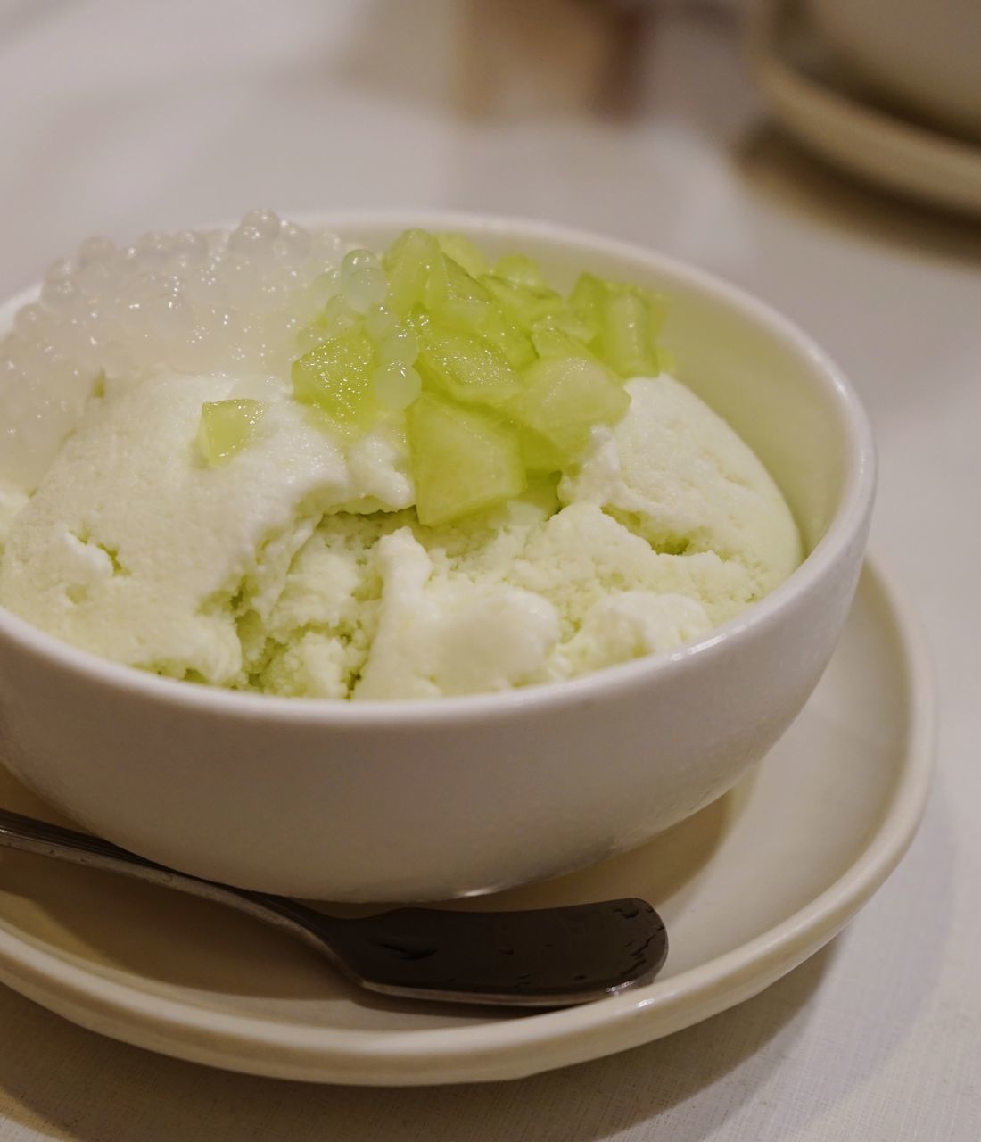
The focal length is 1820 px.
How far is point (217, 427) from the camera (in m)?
0.228
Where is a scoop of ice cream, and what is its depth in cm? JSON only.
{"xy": [688, 486], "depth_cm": 24.7}
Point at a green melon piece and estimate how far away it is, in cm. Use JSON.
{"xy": [460, 460], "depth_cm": 23.1}
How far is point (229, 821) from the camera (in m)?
0.205
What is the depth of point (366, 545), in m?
0.236
